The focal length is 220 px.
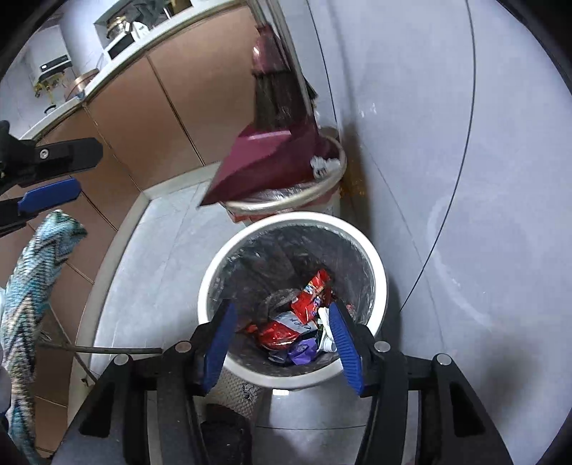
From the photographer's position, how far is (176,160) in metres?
0.92

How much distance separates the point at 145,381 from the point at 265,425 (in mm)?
464

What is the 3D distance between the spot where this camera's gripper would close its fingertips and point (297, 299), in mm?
281

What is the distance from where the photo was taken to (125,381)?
0.05m

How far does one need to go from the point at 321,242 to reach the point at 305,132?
0.18 meters

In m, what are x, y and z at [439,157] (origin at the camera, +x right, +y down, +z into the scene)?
(0.117, -0.068, 0.122)

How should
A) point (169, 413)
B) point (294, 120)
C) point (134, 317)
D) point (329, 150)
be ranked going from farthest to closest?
point (134, 317), point (329, 150), point (294, 120), point (169, 413)

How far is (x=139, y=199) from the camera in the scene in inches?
40.33

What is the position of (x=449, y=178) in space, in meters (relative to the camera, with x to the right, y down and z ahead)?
(0.118, -0.050, 0.116)

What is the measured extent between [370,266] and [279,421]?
388 mm

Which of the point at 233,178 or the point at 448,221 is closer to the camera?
the point at 448,221

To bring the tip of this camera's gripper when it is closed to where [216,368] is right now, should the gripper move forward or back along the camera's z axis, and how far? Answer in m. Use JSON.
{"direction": "back", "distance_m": 0.056}

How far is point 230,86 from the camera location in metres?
0.66

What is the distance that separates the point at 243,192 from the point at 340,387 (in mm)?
434

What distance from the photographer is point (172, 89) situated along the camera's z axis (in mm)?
626

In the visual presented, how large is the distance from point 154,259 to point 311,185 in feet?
2.42

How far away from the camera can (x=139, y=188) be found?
1.03 metres

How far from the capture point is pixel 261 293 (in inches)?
15.54

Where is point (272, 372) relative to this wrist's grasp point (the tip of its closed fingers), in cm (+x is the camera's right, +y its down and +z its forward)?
(-1.3, 10.7, 9.8)

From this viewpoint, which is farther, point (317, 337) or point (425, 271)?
point (317, 337)

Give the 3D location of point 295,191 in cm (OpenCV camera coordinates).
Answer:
(2.0, -9.2, 34.4)

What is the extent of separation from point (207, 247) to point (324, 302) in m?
0.50

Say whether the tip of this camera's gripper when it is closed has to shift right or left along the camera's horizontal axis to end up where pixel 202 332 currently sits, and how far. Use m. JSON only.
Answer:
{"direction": "left", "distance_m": 0.034}

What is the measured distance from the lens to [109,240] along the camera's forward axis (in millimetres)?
814

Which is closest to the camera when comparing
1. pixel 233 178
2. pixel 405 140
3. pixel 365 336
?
pixel 365 336

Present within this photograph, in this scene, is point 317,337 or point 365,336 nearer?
point 365,336

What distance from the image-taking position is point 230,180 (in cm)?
33.7
